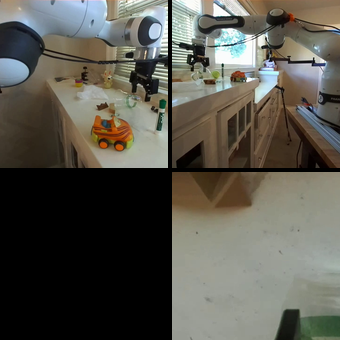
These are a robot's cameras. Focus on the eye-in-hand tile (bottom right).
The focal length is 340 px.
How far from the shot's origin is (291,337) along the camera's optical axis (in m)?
0.128

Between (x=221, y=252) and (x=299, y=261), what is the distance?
0.051 metres

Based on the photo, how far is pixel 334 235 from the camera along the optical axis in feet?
0.666

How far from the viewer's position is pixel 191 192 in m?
0.201

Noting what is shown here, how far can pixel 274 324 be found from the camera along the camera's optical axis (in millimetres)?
229

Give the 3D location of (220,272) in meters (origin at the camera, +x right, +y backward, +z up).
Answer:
(-0.022, -0.232, -0.011)

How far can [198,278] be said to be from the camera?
9.35 inches

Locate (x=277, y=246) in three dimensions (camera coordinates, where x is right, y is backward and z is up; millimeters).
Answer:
(14, -215, 6)

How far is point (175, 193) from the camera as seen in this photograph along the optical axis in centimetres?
20.4

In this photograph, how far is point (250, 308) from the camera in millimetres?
232

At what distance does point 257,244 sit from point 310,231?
0.114 ft

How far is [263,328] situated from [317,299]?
0.045m

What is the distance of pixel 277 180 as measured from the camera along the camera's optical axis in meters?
0.205

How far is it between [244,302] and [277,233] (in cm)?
5.3

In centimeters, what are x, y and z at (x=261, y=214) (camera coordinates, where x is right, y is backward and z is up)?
(0.4, -21.4, 2.5)

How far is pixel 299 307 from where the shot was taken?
219 millimetres

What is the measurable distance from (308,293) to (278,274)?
0.073ft

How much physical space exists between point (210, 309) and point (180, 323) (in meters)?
0.025
